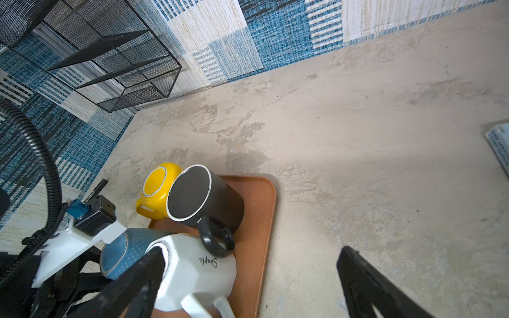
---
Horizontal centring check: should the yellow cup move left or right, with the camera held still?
right

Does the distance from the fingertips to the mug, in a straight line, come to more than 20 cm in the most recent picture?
No

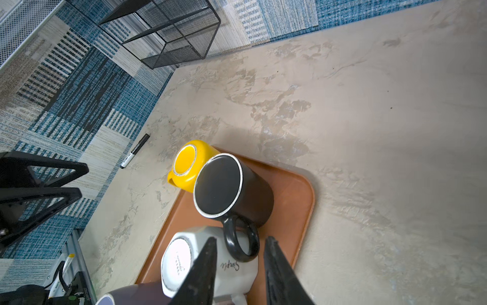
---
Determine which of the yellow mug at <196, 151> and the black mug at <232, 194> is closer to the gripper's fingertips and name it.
black mug

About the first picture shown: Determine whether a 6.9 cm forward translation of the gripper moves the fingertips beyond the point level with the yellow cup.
No

